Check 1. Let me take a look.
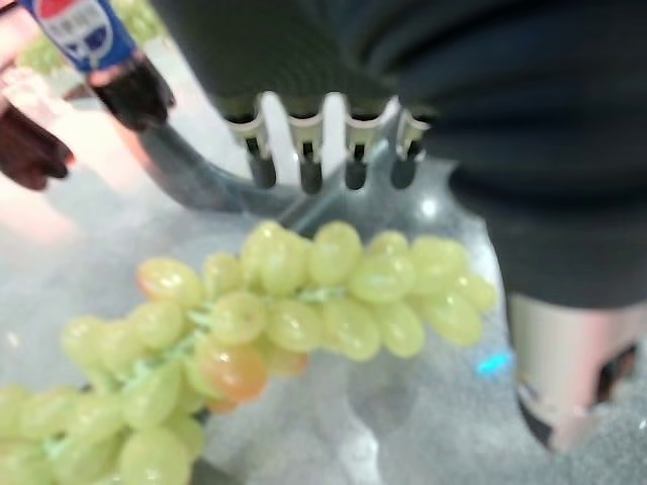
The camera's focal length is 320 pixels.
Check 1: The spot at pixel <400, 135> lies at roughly 132mm from the camera.
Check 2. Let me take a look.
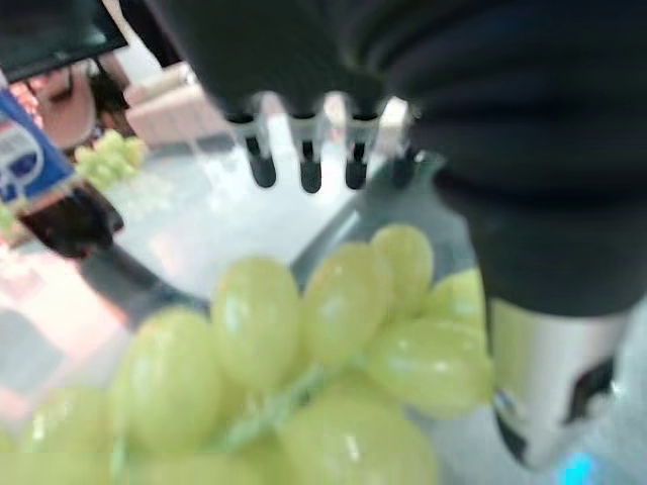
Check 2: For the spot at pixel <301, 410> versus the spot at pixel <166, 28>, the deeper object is the spot at pixel <301, 410>.
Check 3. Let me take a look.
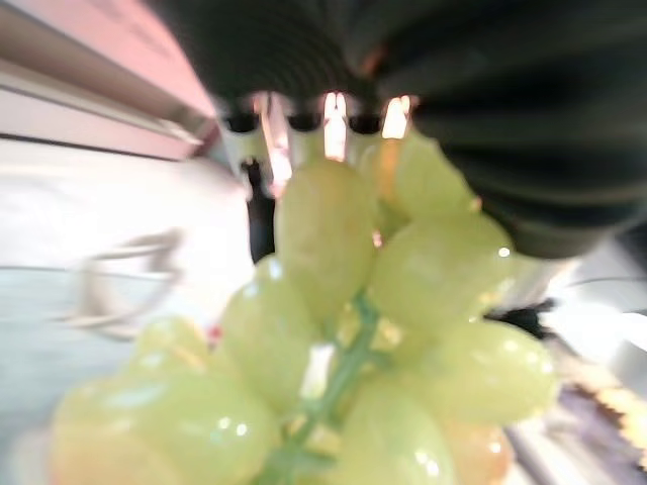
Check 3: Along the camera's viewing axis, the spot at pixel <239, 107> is 95mm out.
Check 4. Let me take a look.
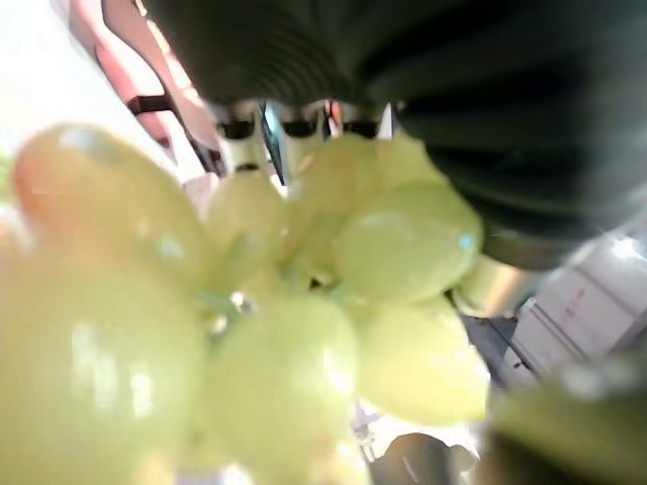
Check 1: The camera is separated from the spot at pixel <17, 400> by 149mm.
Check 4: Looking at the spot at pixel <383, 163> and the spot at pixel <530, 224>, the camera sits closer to the spot at pixel <530, 224>.
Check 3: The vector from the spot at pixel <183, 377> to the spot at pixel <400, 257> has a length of 53mm.
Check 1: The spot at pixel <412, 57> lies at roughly 55mm from the camera.
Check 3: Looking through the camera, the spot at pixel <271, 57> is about 71mm away.
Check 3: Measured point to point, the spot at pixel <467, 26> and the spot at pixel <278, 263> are 59mm apart.
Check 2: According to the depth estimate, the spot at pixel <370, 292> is 93mm from the camera.
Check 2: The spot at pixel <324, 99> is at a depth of 95mm.
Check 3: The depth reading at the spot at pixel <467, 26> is 44mm.
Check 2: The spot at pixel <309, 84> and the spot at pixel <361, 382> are 87mm apart.
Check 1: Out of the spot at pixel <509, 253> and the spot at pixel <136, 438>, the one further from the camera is the spot at pixel <136, 438>.
